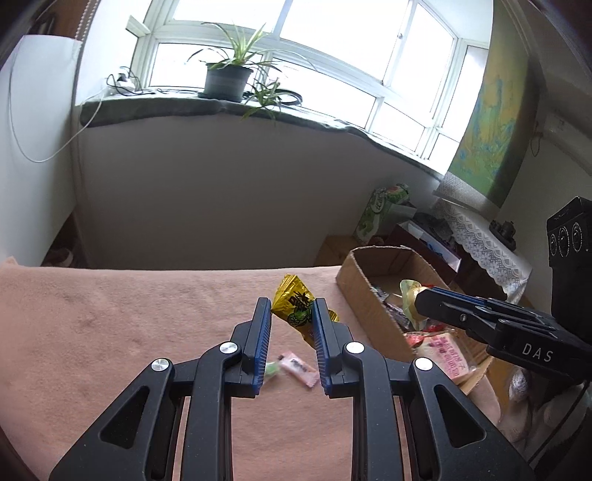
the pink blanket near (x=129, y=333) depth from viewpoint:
18.7 cm
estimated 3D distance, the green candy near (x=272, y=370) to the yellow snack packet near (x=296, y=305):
12.5 cm
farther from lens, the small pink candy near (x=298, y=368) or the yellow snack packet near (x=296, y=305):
the small pink candy
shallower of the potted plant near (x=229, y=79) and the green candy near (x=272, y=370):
the green candy
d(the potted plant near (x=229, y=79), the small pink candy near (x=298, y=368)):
69.2 cm
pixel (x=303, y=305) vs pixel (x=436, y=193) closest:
pixel (x=303, y=305)
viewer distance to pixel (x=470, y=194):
113.0 cm
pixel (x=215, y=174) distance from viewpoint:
62.2 cm
